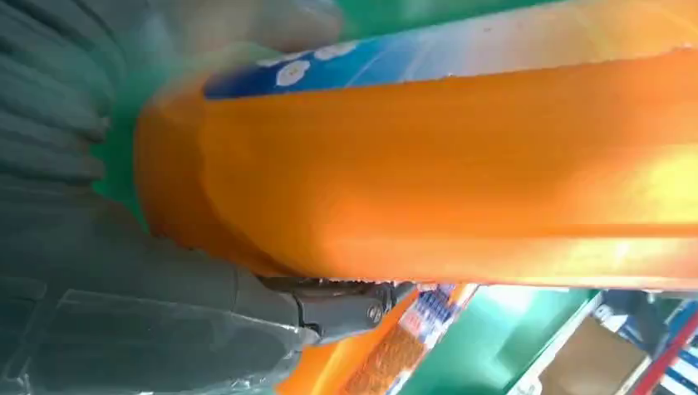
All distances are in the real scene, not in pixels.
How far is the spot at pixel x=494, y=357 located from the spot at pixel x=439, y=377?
13.0 centimetres.
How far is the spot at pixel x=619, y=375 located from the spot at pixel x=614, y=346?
5.6 centimetres.
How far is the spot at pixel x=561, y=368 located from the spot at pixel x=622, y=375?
11.1 centimetres.
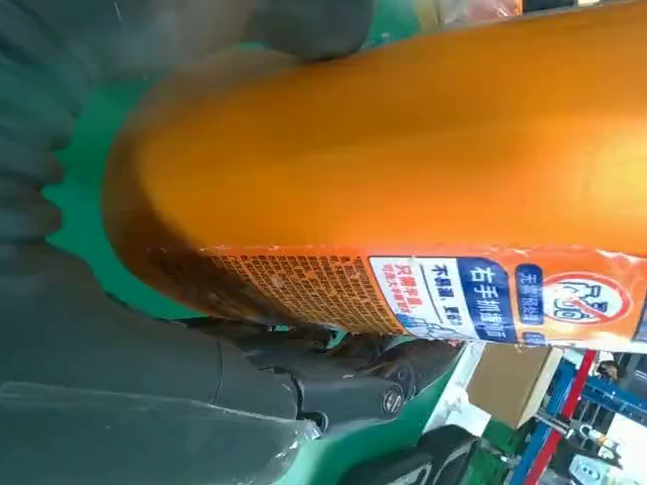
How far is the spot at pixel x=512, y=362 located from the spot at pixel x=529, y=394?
6.9 centimetres.
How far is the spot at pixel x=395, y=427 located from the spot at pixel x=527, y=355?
36.6 centimetres.
